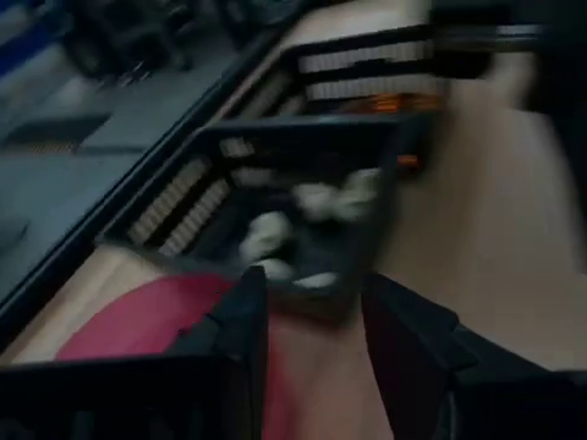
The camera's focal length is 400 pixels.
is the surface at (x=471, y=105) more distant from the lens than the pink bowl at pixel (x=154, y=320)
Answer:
yes
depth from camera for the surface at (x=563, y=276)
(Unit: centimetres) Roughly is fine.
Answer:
17 cm
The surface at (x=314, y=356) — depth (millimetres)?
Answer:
182 mm
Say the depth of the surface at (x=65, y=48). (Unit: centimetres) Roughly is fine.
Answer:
355 cm
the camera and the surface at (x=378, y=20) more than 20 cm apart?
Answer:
yes
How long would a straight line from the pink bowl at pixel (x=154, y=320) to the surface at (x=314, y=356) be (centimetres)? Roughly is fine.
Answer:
8 cm
